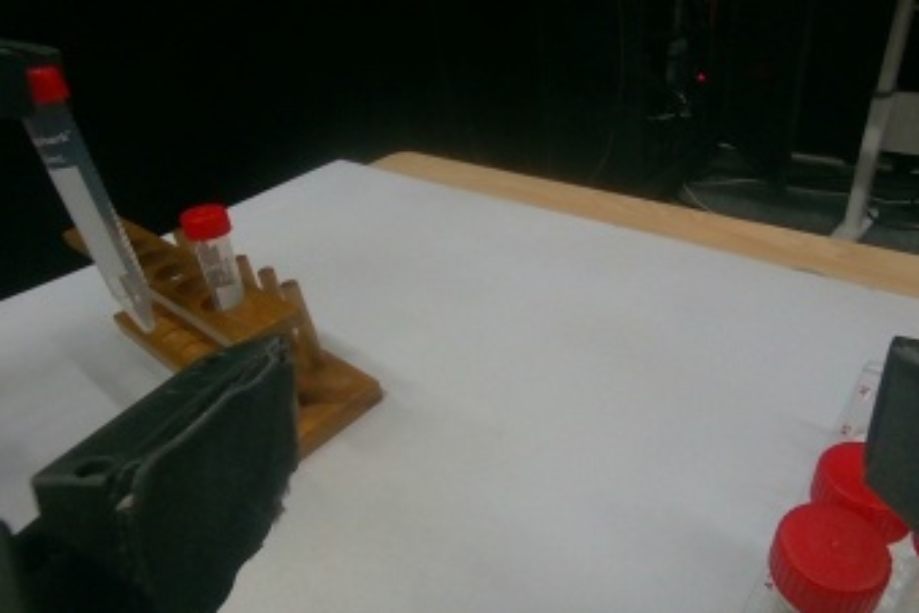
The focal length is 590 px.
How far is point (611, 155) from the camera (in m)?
1.688
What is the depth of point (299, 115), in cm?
134.4
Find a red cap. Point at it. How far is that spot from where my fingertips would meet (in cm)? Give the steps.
Where the fingertips would meet: pixel (566, 359), depth ~ 11.2 cm
Red cap: pixel (830, 560), depth ~ 11.2 cm
Forward = object depth - fingertip depth = 11.2 - 11.2 = 0.0 cm
Right of the fingertips ~ 5.1 cm
Down from the fingertips ~ 3.9 cm
Distance = sqrt(forward**2 + right**2 + down**2) = sqrt(0.0**2 + 5.1**2 + 3.9**2) = 6.4 cm
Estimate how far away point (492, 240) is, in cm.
51.3
